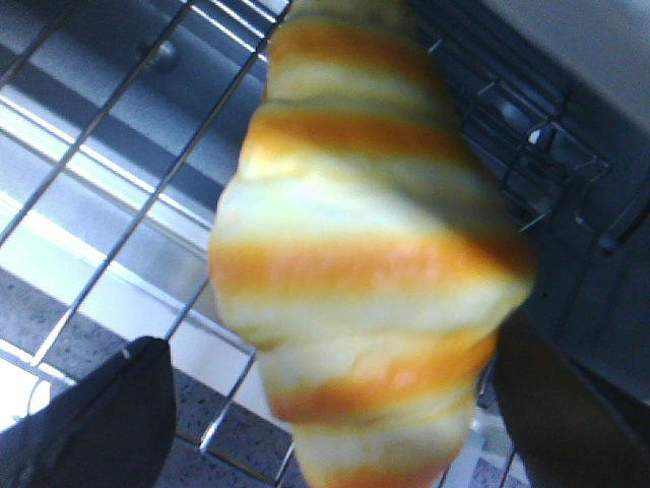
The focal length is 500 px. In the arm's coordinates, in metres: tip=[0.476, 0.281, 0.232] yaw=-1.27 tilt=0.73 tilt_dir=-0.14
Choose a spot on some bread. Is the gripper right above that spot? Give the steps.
Bread: pixel (371, 264)
Spot straight below the gripper: (334, 369)
Error right in the picture ≈ -0.001 m
Error up in the picture ≈ 0.019 m
Picture right, in the arm's axes = (cos(yaw), sin(yaw)) = (cos(-1.27), sin(-1.27)) = (0.296, -0.955)
Picture up, in the arm's axes = (-sin(yaw), cos(yaw)) = (0.955, 0.296)
Move = error right · picture right + error up · picture up = -0.001 · (0.296, -0.955) + 0.019 · (0.955, 0.296) = (0.018, 0.007) m
New position = tip + move = (0.476, 0.281) + (0.018, 0.007) = (0.494, 0.288) m
Length of the move = √(0.018² + 0.007²) = 0.019 m
Lined up (within 0.02 m)? 0.019 < 0.02, so yes
